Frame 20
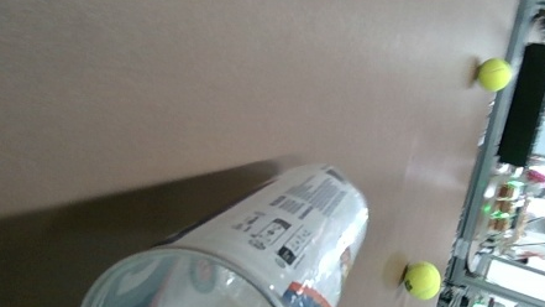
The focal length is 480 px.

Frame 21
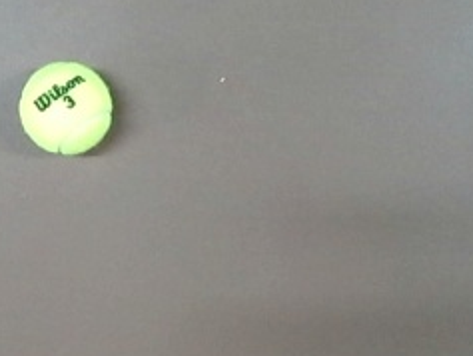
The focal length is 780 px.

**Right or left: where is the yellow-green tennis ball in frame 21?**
Left

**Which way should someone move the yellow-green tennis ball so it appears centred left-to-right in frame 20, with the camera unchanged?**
Left

